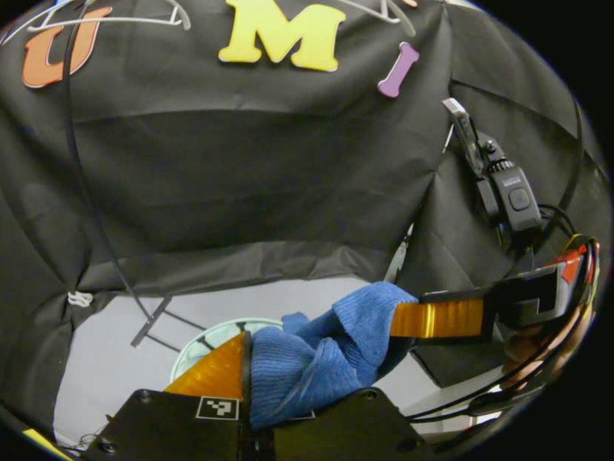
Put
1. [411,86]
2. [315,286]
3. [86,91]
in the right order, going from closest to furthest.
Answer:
[86,91] → [411,86] → [315,286]

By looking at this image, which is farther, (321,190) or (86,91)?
(321,190)

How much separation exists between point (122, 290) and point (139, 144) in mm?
676

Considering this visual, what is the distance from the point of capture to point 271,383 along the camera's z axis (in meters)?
0.079

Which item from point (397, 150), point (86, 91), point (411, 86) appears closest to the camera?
point (86, 91)

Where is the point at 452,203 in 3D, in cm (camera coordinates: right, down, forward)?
(53.7, -10.5, 73.8)

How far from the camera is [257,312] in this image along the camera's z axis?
799 mm

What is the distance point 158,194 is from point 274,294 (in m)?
0.590

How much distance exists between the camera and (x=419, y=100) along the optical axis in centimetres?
55.4

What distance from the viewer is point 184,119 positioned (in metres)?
0.444

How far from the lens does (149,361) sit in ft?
1.748

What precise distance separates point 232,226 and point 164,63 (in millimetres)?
590

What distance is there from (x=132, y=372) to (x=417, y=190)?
1222 millimetres

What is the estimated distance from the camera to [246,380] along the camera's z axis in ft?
0.258

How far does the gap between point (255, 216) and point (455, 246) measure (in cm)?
71.6

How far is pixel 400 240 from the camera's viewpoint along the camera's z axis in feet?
3.109

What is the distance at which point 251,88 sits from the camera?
462mm

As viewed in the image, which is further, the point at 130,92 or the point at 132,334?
the point at 132,334

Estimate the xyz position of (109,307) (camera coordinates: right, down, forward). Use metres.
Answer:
(-0.765, 0.362, 0.643)

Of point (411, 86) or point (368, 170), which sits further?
point (368, 170)

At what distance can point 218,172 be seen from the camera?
582 mm

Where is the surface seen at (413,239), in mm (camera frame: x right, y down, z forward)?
(431, 40, 879)

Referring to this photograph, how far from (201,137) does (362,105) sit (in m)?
0.459
